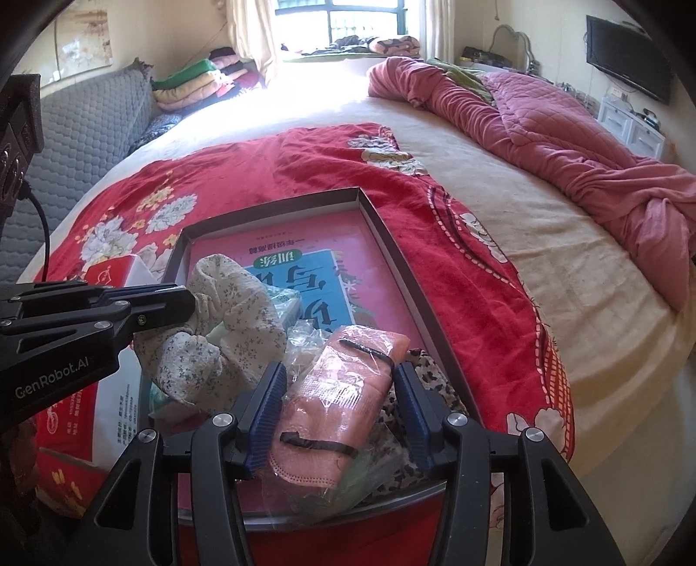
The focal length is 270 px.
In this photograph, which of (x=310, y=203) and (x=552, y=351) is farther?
(x=310, y=203)

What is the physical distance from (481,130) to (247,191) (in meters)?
0.544

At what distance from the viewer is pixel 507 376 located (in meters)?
0.173

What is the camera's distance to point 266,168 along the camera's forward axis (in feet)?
1.420

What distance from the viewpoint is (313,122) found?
626 millimetres

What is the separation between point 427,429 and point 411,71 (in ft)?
3.271

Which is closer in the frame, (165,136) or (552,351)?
(552,351)

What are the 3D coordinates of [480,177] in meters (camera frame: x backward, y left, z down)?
(-0.387, -0.237, -0.208)

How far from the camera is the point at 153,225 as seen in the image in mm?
366

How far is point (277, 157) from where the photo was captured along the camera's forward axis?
45.0cm

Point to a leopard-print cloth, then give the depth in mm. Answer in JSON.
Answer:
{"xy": [430, 379], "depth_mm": 158}

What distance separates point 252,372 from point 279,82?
106.48 inches

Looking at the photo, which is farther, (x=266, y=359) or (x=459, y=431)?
(x=266, y=359)

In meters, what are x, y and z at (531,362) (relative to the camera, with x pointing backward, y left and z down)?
(-0.174, -0.152, 0.051)

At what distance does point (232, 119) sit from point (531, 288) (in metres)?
1.085

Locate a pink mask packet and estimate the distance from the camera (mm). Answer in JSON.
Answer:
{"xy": [348, 383], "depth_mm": 113}

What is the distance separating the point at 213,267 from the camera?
6.17 inches

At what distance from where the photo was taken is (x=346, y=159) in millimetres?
421

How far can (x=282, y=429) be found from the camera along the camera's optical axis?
10.4 centimetres
